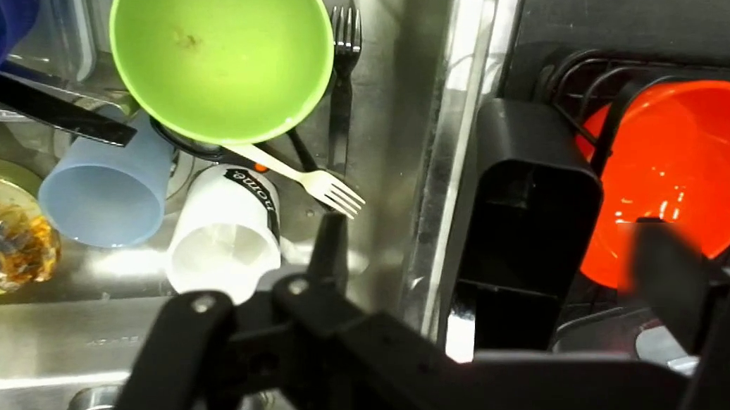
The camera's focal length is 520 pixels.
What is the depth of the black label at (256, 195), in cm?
48.3
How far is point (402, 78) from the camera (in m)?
0.42
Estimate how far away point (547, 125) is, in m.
0.27
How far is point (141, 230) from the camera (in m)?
0.43
